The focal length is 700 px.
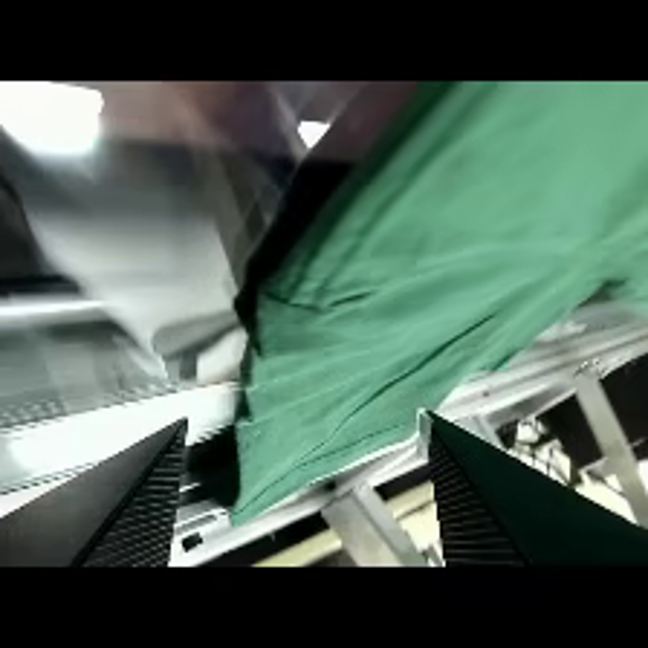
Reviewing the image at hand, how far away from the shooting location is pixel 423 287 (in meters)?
0.226

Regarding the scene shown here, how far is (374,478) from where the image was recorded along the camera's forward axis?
486 mm

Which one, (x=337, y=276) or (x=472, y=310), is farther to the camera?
(x=472, y=310)

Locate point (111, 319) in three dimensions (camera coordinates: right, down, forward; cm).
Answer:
(-4.4, -0.4, 16.2)

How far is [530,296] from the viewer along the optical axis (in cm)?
31.8

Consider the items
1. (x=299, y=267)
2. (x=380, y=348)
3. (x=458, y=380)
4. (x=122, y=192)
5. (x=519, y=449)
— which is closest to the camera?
(x=122, y=192)

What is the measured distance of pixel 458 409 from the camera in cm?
41.5

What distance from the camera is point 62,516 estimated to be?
112 mm

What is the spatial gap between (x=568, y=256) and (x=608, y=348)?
12.88 inches

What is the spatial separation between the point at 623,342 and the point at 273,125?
0.557 m

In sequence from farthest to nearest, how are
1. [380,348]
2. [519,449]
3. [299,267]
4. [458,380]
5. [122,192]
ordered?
[519,449] > [458,380] > [380,348] > [299,267] > [122,192]

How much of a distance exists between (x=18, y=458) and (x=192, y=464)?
91 millimetres

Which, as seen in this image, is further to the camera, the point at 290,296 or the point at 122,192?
the point at 290,296

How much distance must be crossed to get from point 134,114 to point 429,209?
0.091m

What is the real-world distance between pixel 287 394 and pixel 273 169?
0.125 metres

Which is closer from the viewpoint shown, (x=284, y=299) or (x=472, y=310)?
(x=284, y=299)

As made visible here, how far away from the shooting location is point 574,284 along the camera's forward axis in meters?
0.343

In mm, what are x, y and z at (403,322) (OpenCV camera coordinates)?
(36, -4, 245)

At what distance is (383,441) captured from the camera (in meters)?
0.397

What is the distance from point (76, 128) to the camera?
112mm

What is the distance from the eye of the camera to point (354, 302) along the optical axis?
20.5 cm

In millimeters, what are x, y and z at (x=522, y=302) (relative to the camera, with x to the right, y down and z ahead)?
(101, -15, 319)

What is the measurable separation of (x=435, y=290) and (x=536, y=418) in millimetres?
548
